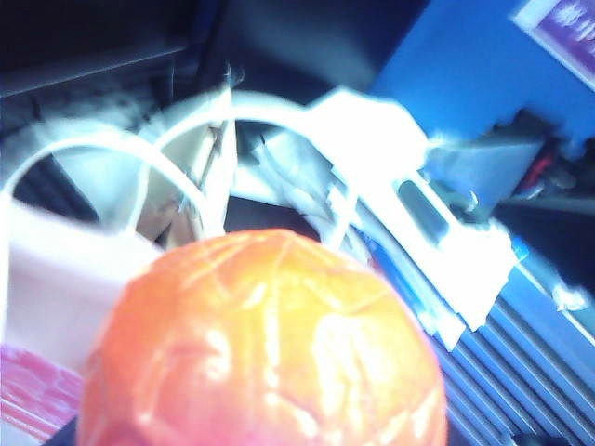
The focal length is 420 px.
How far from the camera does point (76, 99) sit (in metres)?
0.572

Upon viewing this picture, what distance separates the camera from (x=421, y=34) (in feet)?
2.366

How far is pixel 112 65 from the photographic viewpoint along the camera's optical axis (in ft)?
1.507

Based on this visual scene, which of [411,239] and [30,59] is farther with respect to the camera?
[411,239]

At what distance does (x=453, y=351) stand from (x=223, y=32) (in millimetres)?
847

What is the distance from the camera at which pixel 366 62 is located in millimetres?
720

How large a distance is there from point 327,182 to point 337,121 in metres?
0.096

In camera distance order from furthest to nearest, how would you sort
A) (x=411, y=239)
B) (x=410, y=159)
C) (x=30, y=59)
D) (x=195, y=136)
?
(x=410, y=159), (x=411, y=239), (x=195, y=136), (x=30, y=59)

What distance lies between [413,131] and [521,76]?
186 millimetres

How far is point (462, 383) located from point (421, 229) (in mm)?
586

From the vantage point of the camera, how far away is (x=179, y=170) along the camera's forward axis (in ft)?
1.446

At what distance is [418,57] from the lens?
2.415ft

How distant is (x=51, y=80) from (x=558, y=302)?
890 millimetres

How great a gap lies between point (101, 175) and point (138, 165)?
0.052 m

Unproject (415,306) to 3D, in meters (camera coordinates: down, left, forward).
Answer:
(0.122, -0.162, 0.625)

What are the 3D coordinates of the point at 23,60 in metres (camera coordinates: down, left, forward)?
(-0.140, 0.242, 0.363)

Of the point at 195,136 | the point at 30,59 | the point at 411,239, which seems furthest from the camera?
the point at 411,239

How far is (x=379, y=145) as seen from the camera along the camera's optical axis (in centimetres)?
68.0

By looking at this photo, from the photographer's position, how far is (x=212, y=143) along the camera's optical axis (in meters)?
0.463

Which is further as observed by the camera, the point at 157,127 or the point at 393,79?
the point at 393,79

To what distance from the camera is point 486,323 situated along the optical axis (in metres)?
0.916

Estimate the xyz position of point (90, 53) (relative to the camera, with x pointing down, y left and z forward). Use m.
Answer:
(-0.170, 0.214, 0.422)

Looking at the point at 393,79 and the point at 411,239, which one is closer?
the point at 411,239
